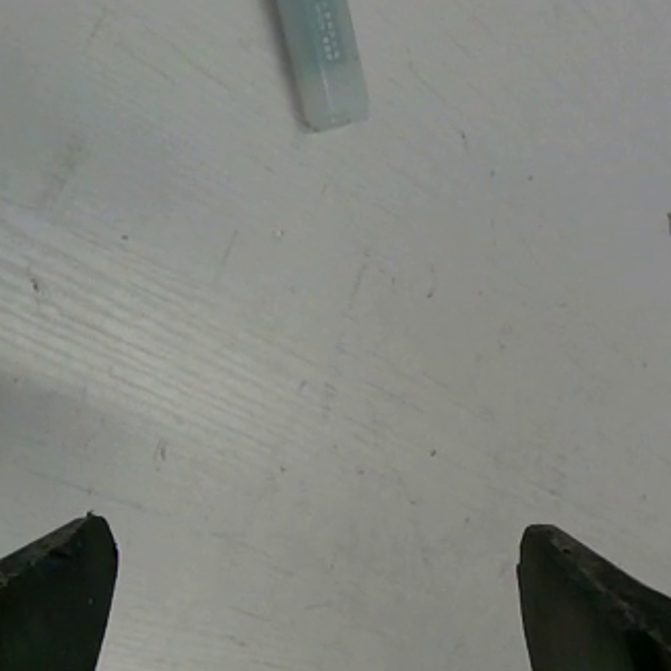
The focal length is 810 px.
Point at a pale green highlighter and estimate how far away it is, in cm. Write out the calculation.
Position in the image: (316, 29)
Edges: (283, 41), (352, 23)
Size in the image = √((352 - 283)² + (41 - 23)²) = 71 px
Physical size ≈ 2.3 cm
Depth = focal length × physical size / size in the image = 810 × 2.3 / 71 = 26.2 cm
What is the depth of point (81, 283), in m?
0.247
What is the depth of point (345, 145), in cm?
28.4
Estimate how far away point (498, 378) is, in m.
0.338
